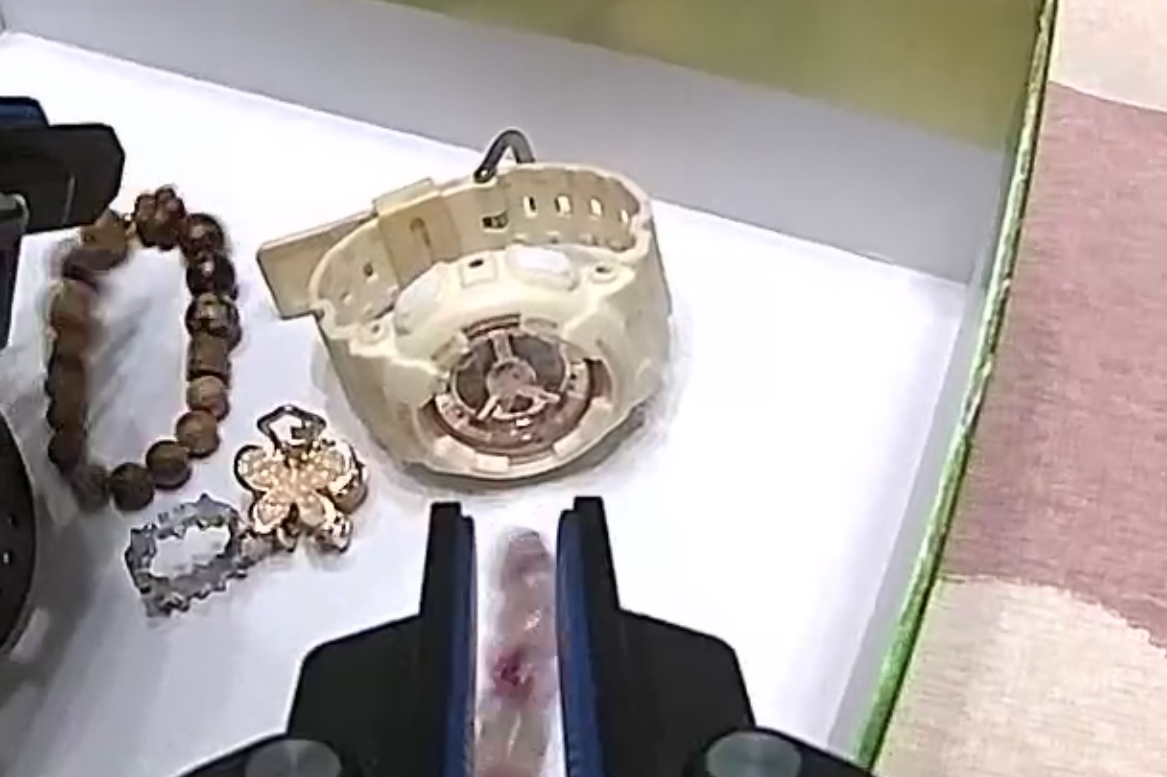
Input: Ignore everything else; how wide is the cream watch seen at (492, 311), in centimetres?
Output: Around 5.7 centimetres, I'd say.
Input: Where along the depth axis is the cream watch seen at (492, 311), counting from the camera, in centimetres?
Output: 18.3 centimetres from the camera.
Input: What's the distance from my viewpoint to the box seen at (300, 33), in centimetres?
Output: 26.4 centimetres.
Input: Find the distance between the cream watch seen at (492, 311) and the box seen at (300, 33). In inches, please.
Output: About 4.3 inches.
